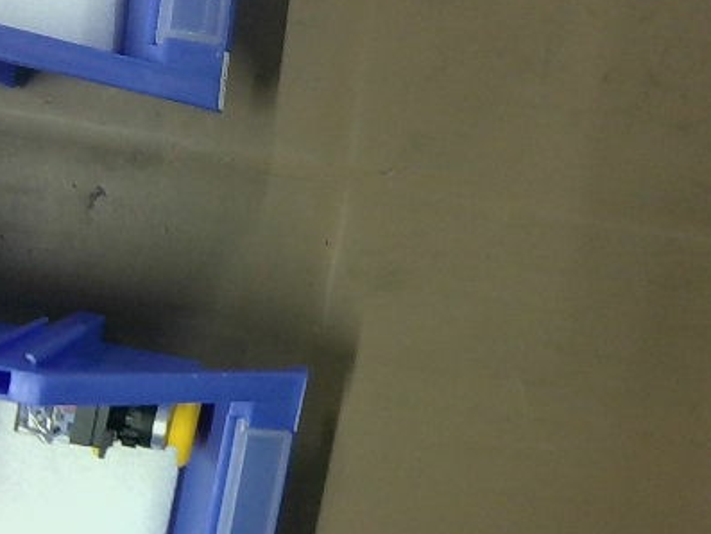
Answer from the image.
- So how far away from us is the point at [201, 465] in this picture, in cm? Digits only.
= 37.7
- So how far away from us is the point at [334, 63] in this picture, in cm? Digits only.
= 41.1
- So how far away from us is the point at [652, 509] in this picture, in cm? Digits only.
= 44.2
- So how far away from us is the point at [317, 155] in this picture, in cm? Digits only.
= 41.4
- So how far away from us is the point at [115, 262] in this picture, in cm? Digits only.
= 41.1
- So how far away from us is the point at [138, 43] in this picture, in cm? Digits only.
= 35.7
